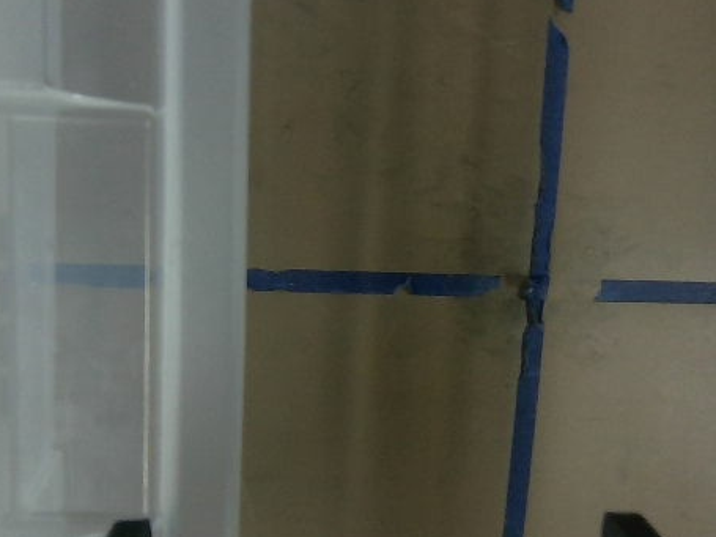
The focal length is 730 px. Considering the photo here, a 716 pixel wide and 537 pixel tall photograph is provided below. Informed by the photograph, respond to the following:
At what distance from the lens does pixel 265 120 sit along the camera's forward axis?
0.305 metres

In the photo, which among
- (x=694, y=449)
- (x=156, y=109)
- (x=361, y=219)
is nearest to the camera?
(x=156, y=109)

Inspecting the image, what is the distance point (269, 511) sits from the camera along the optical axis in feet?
1.092

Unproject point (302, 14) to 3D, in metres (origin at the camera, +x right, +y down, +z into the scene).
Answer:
(-0.023, -0.105, 0.300)

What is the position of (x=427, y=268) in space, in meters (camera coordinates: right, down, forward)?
(0.030, 0.000, 0.323)

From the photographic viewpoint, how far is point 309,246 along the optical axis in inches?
12.42

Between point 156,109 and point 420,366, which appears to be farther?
point 420,366

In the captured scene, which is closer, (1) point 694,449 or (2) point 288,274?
(2) point 288,274

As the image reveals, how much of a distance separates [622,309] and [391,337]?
0.350ft

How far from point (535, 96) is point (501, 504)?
0.187 metres

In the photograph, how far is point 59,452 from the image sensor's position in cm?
29.5

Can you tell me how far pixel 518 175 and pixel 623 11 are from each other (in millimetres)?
82

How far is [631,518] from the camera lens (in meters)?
0.143

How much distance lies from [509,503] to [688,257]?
5.50 inches

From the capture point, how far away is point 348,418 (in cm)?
33.0

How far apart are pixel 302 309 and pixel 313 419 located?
0.051 metres

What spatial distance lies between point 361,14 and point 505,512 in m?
0.235

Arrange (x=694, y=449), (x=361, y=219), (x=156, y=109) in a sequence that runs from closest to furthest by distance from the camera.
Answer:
1. (x=156, y=109)
2. (x=361, y=219)
3. (x=694, y=449)

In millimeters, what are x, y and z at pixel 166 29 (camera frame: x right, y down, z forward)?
(-78, -97, 293)

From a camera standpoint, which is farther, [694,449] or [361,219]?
[694,449]

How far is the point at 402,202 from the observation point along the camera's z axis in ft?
1.040

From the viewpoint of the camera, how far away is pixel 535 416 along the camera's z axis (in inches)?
13.38

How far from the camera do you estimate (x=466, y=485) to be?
34.2 cm
